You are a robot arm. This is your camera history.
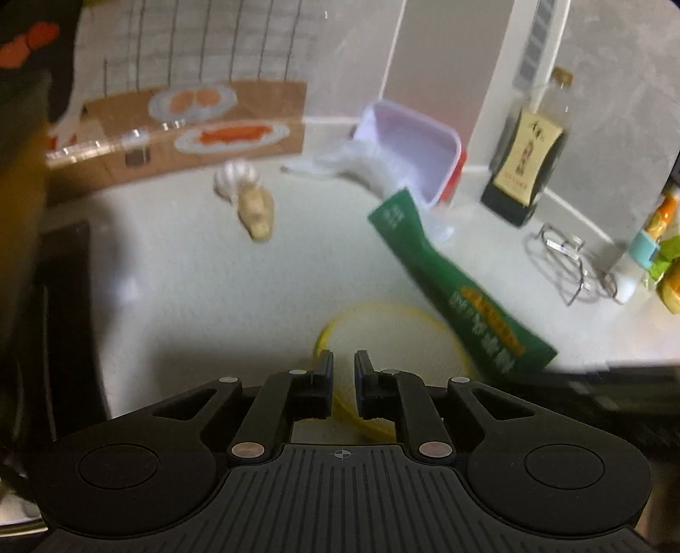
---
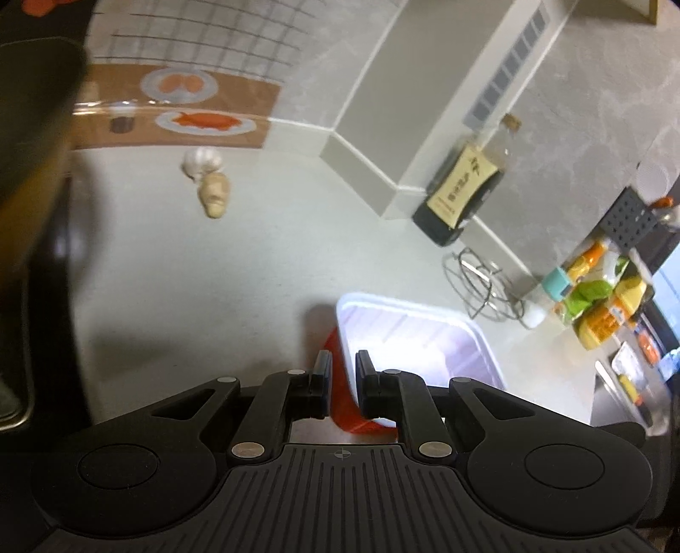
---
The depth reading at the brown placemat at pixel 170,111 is 35.1 cm.
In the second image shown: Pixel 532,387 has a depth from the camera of 38.7 cm.
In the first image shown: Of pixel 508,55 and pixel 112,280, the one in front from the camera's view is pixel 112,280.
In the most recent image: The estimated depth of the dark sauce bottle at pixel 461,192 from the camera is 49.2 cm.
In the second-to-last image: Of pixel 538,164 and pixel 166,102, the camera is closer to pixel 166,102.
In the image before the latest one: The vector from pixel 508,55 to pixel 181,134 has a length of 44.3 cm.
